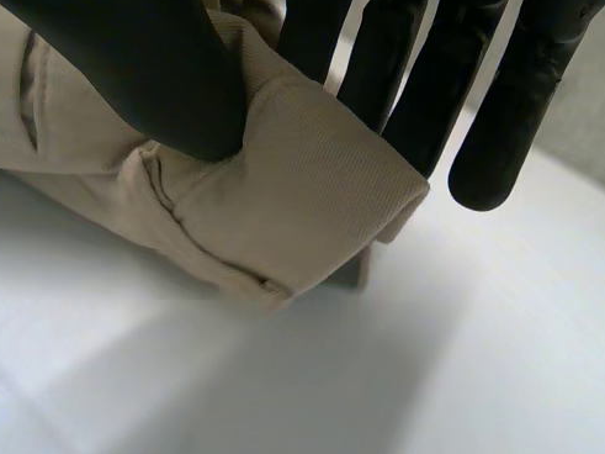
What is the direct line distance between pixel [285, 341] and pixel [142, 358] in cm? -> 8.4 cm
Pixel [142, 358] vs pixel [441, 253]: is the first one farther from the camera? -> no
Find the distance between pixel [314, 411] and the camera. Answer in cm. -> 28.5 cm
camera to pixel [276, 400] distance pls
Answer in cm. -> 28.5 cm
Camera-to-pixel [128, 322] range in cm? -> 29.8 cm
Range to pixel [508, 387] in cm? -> 31.8 cm
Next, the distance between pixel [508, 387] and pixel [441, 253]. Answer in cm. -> 11.6 cm
